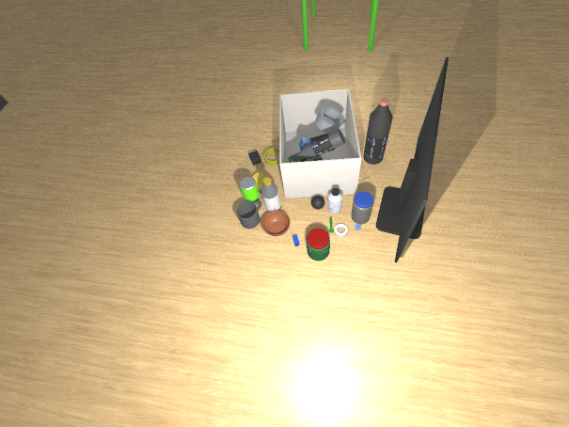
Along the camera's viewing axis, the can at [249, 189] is 1.26 m out.
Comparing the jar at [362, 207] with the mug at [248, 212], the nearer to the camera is the jar.
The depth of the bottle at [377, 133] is 1.26 m.
